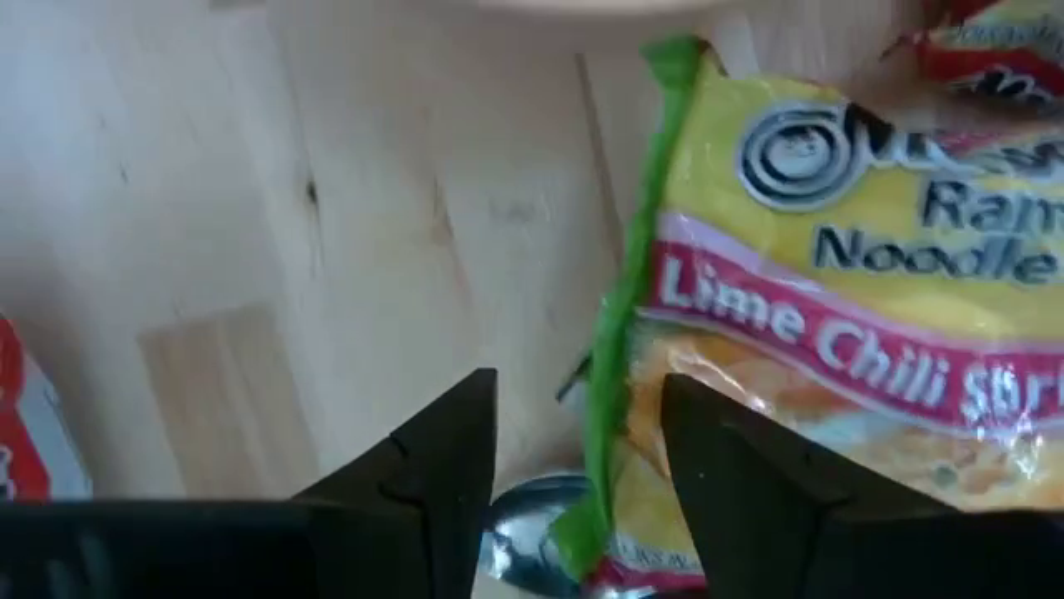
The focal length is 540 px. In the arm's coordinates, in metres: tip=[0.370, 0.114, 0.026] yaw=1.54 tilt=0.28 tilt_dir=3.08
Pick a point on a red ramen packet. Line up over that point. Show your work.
Red ramen packet: pixel (42, 471)
Going straight down, the gripper lands at: (582, 391)
Error right in the picture ≈ -0.123 m
Error up in the picture ≈ -0.023 m
Picture right, in the arm's axes = (cos(yaw), sin(yaw)) = (cos(1.54), sin(1.54)) = (0.031, 1.000)
Picture up, in the arm's axes = (-sin(yaw), cos(yaw)) = (-1.000, 0.031)
Move = error right × picture right + error up × picture up = -0.123 × (0.031, 1.000) + (-0.023) × (-1.000, 0.031) = (0.019, -0.124) m
Goal = tip + move = (0.370, 0.114) + (0.019, -0.124) = (0.389, -0.010) m
Distance to move = √(0.019² + (-0.124)²) = 0.125 m
Lined up before the move (within 0.02 m)? 0.125 ≥ 0.02, so no
